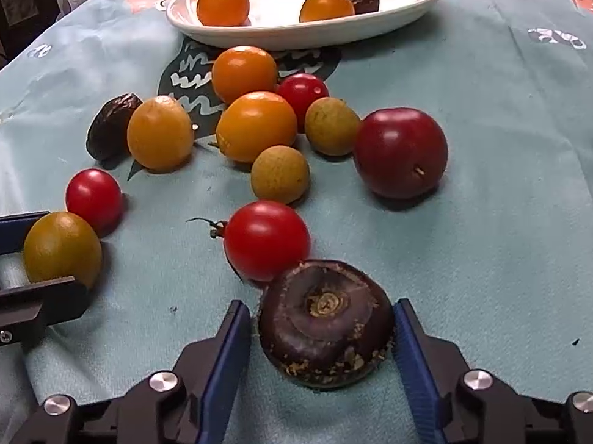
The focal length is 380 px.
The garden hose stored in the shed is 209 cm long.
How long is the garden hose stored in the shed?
209 cm
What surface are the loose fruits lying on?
They are lying on a pale blue-green cloth with some printed designs.
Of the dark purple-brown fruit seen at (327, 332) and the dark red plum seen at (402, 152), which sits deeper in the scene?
the dark red plum
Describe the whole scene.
Small round fruits in red, orange, yellow-brown and dark brown are scattered about, with a white dish holding more of them at the top. Black gripper fingers at the bottom are on either side of a dark brown, flattened round fruit. Another dark gripper-like tool at the left edge is around a greenish-orange fruit.
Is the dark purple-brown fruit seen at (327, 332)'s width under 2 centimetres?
no
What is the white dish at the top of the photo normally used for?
Holding or serving food
